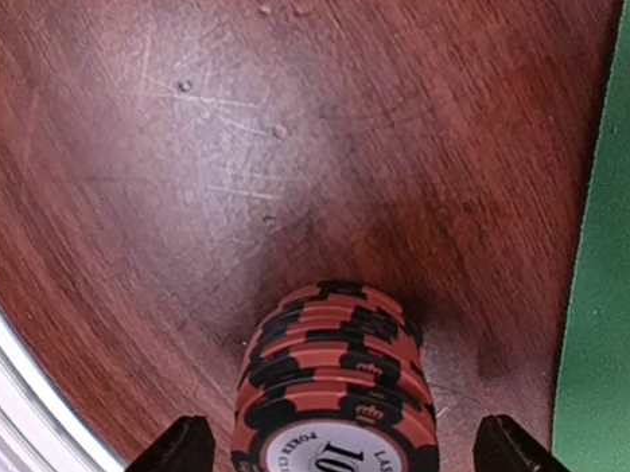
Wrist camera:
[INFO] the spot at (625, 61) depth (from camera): 74 mm.
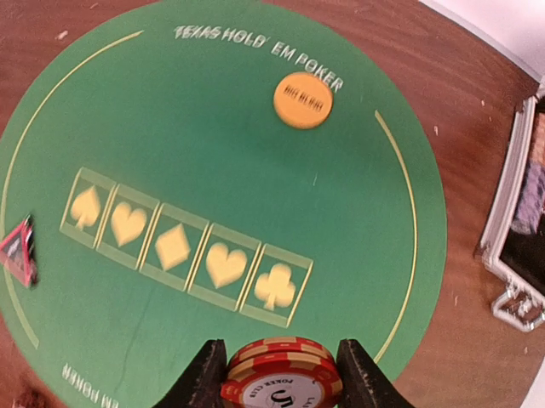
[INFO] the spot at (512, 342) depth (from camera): 250 mm.
